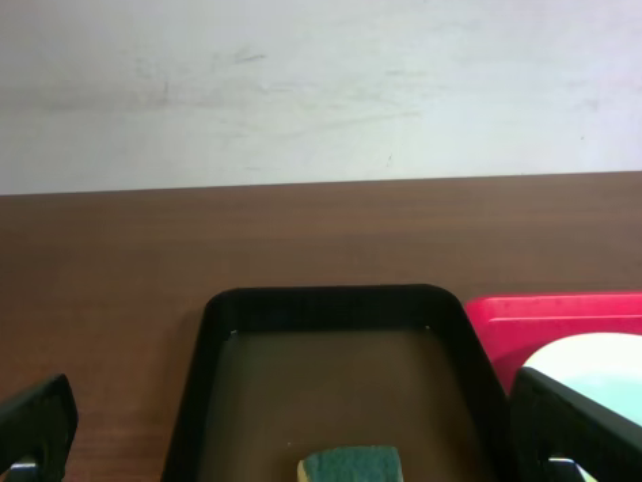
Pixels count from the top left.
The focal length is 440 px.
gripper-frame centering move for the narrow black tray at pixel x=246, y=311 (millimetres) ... 40 to the left, 136 down
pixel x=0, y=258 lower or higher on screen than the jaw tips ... higher
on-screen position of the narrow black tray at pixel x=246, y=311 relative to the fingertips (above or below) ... above
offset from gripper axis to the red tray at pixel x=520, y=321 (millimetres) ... 185 to the right, 147 down
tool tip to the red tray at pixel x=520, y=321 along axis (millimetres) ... 224
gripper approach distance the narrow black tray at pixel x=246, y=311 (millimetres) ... 222
